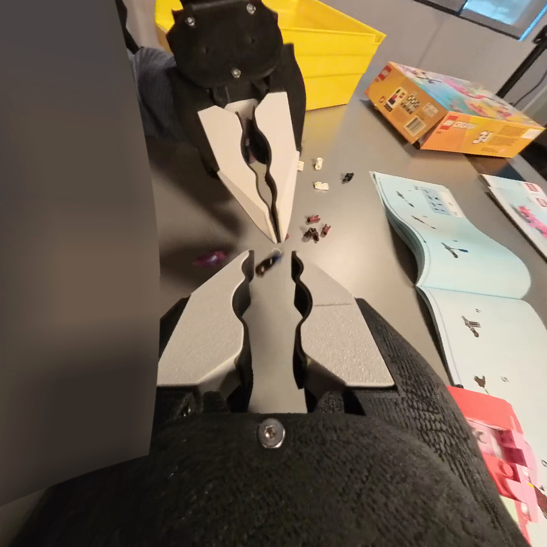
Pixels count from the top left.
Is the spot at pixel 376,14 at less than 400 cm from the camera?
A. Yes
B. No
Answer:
A. Yes
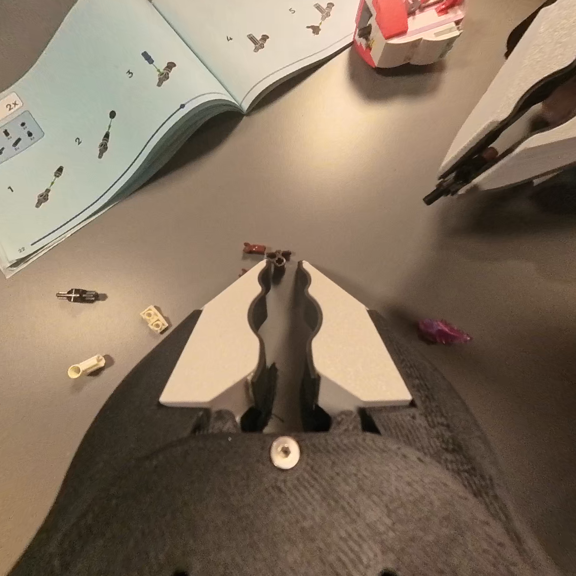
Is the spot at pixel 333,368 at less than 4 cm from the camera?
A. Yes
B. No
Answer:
B. No
